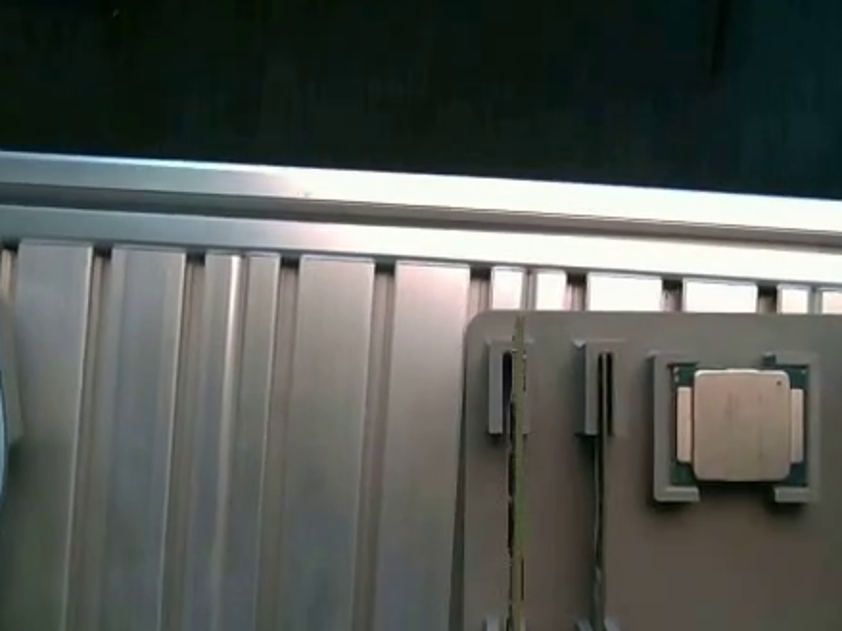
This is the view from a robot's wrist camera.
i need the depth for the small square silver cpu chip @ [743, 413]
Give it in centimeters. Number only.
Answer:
29
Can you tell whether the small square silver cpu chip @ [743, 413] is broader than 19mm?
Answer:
yes
